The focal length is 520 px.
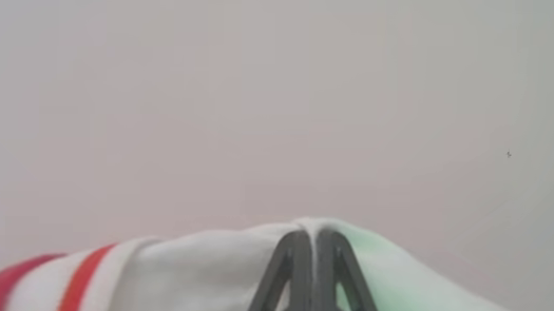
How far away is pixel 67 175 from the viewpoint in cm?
32.6

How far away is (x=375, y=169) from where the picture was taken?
0.282 m

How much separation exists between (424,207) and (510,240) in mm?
47

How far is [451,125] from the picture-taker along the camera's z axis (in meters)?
0.270

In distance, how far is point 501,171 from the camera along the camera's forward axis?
0.267m

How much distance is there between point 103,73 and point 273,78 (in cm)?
10.3

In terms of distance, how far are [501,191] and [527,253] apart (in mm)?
36

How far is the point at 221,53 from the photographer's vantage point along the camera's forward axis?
297mm

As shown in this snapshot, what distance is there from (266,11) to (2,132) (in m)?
0.181

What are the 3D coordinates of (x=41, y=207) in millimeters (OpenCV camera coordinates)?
(-146, 32, 333)

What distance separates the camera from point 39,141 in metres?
0.327

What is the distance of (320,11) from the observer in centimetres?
28.2

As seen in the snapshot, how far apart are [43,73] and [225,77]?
11.4 cm

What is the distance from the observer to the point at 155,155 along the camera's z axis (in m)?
0.312

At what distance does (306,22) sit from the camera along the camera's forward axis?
28.4cm

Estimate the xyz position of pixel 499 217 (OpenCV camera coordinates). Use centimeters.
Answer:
(11.7, 3.3, 26.9)

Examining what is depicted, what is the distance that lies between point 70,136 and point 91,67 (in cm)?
4.4

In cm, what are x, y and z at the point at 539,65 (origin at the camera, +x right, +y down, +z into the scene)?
(13.4, -4.6, 25.8)
